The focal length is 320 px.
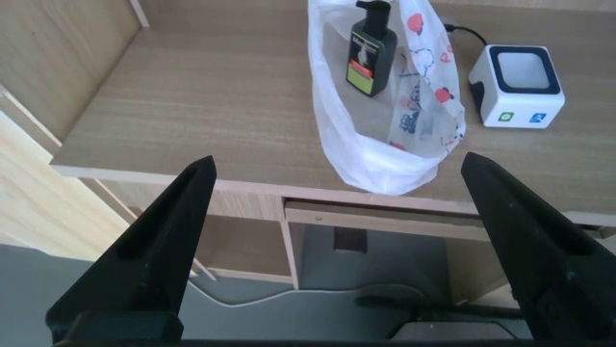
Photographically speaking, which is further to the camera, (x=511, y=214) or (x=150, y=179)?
(x=150, y=179)

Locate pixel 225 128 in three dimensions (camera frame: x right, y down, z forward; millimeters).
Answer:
(-122, -78, 479)

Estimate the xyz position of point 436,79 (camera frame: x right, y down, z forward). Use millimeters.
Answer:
(194, -152, 477)

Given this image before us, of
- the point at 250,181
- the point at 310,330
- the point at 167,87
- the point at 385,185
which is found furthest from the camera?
the point at 310,330

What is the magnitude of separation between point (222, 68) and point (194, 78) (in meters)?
0.051

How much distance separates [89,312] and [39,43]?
534 mm

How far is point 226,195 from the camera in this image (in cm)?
50.0

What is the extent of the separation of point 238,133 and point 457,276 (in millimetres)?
878

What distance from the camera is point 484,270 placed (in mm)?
855

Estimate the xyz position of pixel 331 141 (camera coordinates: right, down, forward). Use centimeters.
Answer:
(3.0, -4.9, 39.7)

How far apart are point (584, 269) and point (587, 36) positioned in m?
0.779

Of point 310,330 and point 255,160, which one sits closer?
point 255,160

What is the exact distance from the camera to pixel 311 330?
100.1 cm

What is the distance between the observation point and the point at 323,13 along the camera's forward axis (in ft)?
1.591

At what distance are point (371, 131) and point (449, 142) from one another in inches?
4.68

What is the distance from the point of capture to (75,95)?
1.641 ft

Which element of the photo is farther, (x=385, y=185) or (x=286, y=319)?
(x=286, y=319)

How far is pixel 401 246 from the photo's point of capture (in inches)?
44.93

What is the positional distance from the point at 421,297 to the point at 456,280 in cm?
12.5

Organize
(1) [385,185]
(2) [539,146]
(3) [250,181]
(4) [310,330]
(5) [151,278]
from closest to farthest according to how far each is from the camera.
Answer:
(5) [151,278]
(1) [385,185]
(3) [250,181]
(2) [539,146]
(4) [310,330]

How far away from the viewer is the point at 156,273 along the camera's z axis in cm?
8.3

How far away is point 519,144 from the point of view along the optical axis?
18.40 inches

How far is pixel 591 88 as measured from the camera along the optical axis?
534 millimetres
